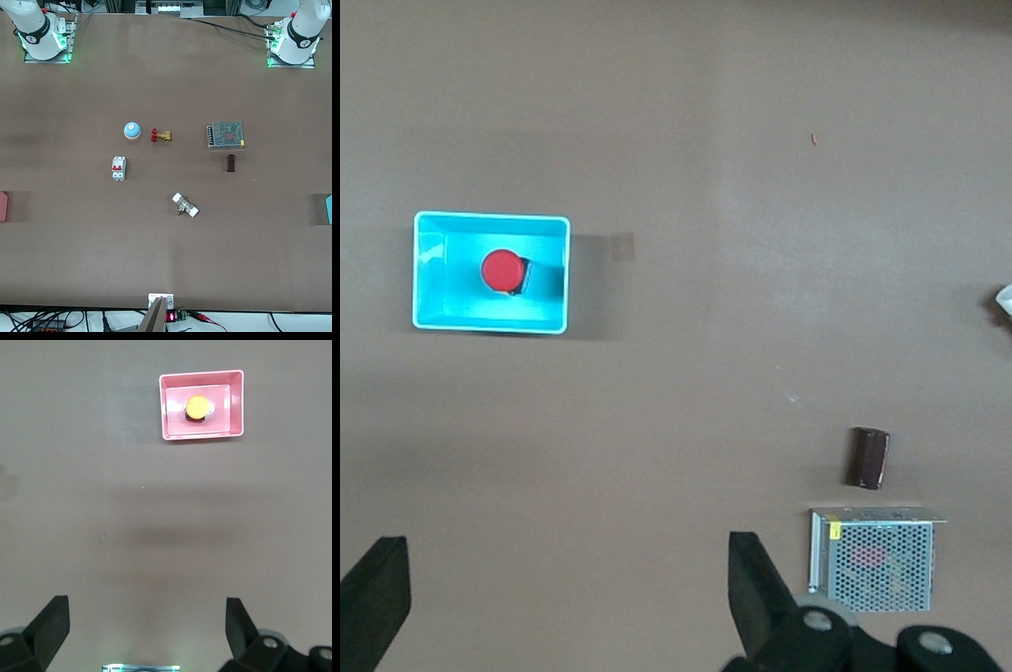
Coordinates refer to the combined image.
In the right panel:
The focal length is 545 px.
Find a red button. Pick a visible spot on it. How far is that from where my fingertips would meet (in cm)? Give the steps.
Where the fingertips would meet: pixel (572, 547), depth ≈ 16.4 cm
Red button: pixel (502, 272), depth ≈ 49.1 cm
Ahead = object depth − fingertip depth = 49.1 − 16.4 = 32.7 cm
Right of the fingertips ≈ -8.3 cm
Down from the fingertips ≈ -12.5 cm
Straight-line distance = √(ahead² + right² + down²) = √(32.7² + (-8.3)² + (-12.5)²) = 36.0 cm
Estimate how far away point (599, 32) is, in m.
0.551
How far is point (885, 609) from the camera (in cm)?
57.6
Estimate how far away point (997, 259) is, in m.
0.572
